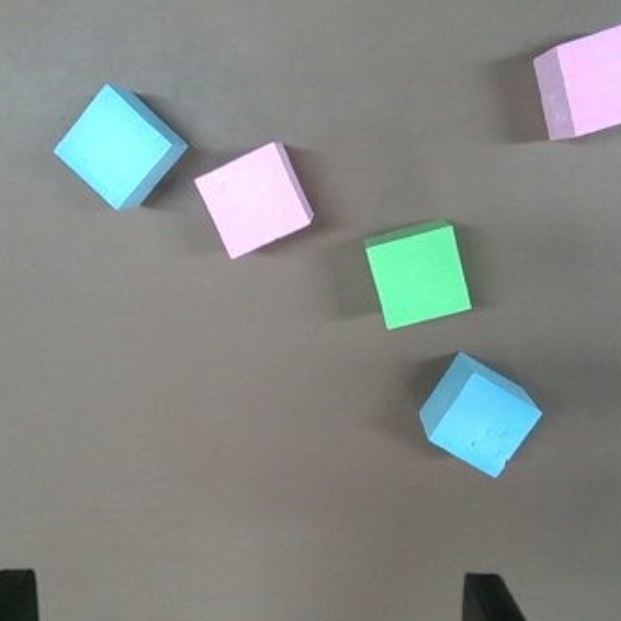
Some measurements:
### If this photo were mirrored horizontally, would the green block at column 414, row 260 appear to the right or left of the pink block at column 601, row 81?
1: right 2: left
1: right

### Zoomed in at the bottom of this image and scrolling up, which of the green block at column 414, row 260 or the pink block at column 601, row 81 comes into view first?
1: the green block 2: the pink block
1: the green block

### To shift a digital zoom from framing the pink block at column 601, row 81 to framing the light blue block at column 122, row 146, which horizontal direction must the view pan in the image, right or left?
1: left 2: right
1: left

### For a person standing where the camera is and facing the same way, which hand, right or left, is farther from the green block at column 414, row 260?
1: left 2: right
1: left

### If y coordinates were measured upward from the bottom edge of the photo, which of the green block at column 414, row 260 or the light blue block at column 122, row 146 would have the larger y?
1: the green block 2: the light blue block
2: the light blue block

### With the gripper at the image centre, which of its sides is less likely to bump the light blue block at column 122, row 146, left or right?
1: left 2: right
2: right

